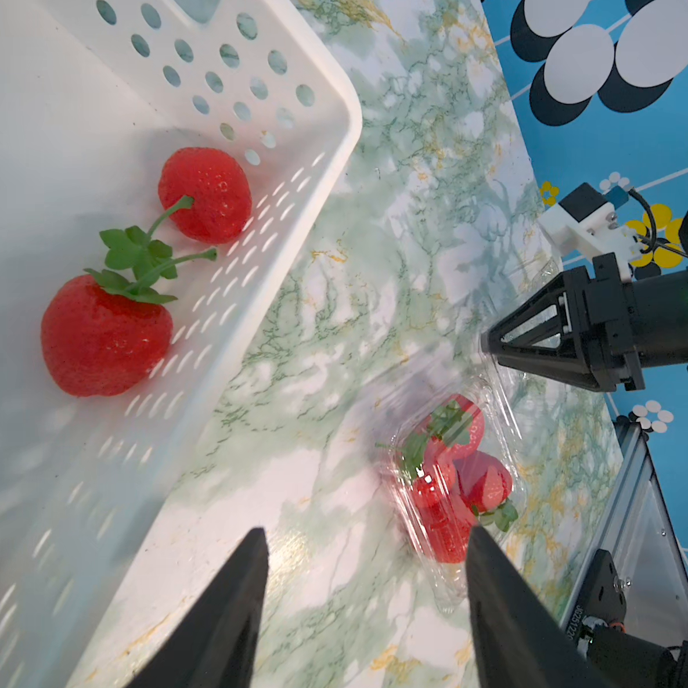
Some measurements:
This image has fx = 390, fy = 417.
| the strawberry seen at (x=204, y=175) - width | 0.039 m. |
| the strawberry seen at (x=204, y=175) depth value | 0.171 m. |
